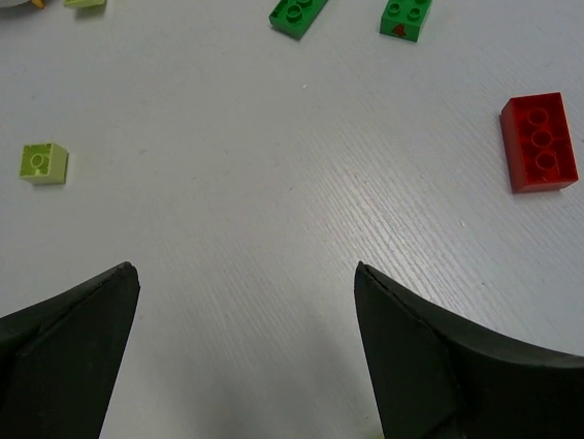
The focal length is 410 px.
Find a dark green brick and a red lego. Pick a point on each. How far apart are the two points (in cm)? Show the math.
Dark green brick: at (408, 8), depth ~ 31.4 cm
Red lego: at (533, 122), depth ~ 27.9 cm
Gap across the image ~ 12.4 cm
Depth gap = 31.4 - 27.9 = 3.5 cm
Distance = sqrt(gap across the image**2 + depth gap**2) = sqrt(12.4**2 + 3.5**2) = 12.9 cm
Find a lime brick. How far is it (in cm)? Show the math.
Position in the image: (42, 160)
Opposite edges: (22, 163), (66, 163)
Apparent span = 66 - 22 = 44 px
Real span ~ 3.8 cm
Distance from the camera = focal length * real span / apparent span = 410 * 3.8 / 44 = 35.4 cm
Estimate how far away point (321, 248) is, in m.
0.308
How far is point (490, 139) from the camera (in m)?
0.298
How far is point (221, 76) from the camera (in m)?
0.358
